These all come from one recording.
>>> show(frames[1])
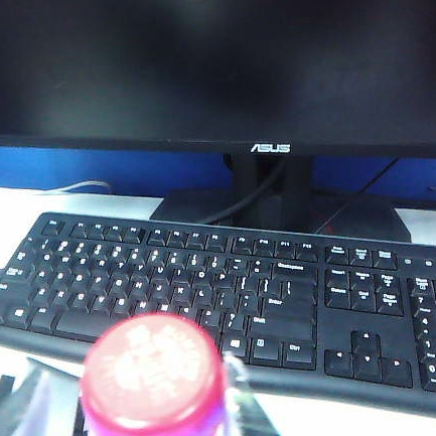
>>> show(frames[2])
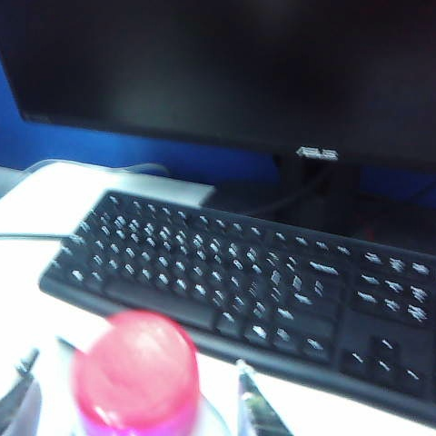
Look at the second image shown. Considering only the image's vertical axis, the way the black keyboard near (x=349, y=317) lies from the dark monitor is down.
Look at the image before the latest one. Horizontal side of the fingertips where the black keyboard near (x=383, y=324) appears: right
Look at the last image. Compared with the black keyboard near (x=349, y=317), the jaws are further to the left in the image.
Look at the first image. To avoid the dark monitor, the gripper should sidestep left.
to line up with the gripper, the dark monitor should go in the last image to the left.
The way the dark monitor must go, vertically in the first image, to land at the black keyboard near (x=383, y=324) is down.
